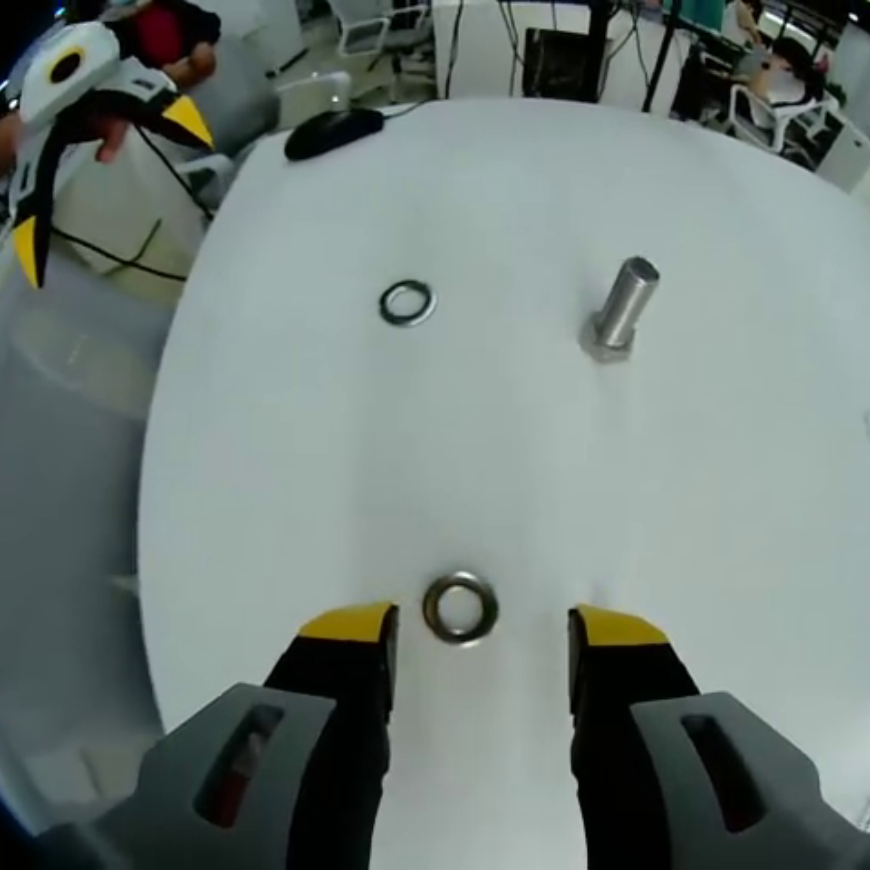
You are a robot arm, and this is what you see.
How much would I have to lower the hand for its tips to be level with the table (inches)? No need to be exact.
Roughly 2 in.
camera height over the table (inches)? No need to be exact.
Roughly 7 in.
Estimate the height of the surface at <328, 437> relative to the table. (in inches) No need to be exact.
Roughly 0 in.
